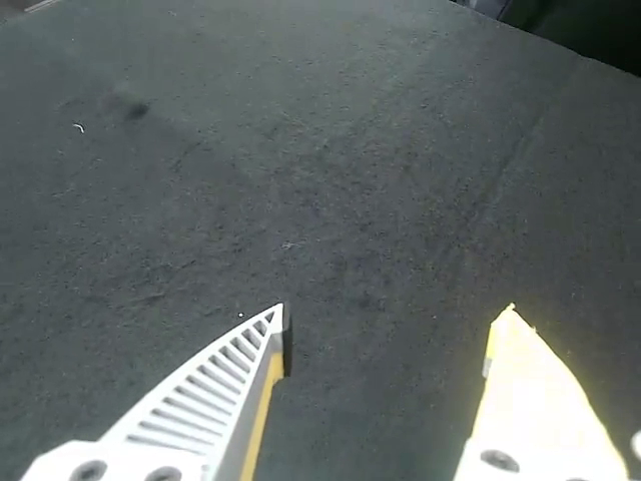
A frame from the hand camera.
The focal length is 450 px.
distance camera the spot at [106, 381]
It's about 22.6 cm away.
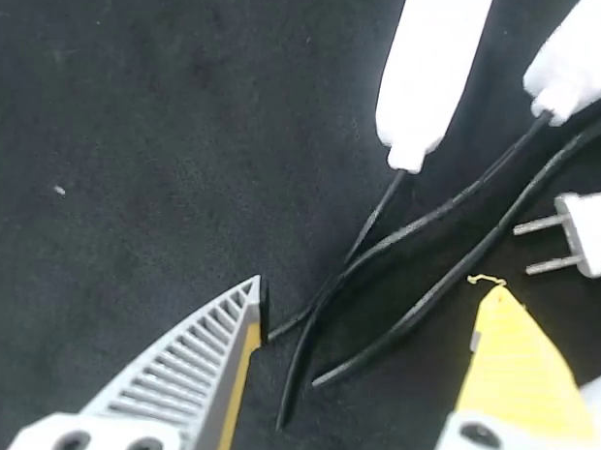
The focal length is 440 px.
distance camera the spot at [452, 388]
It's about 14.5 cm away.
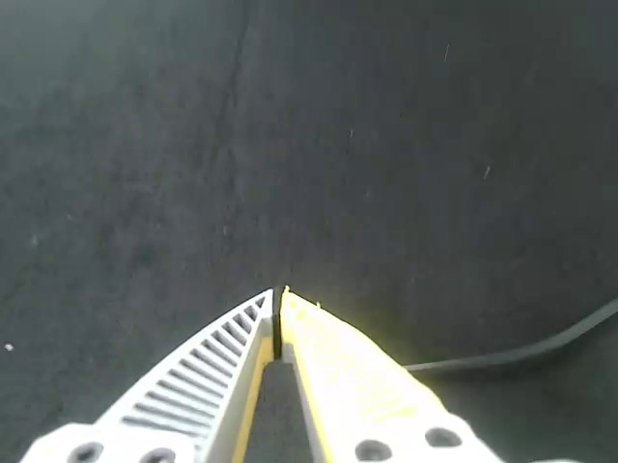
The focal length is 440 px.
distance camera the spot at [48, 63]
It's about 26.4 cm away.
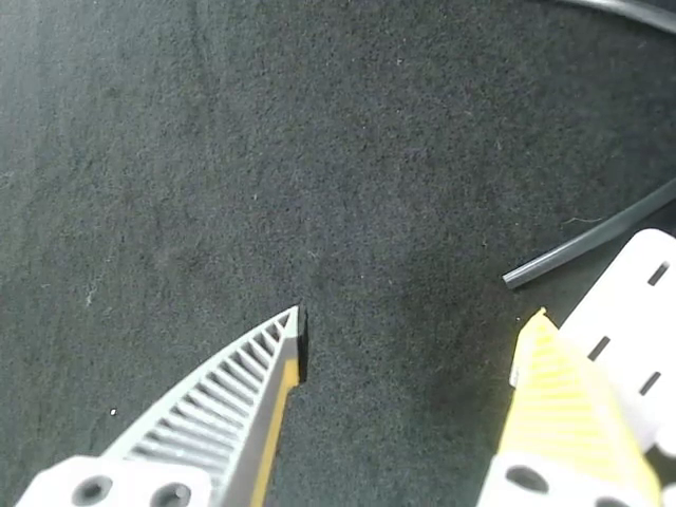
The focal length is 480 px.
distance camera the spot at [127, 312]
It's about 20.3 cm away.
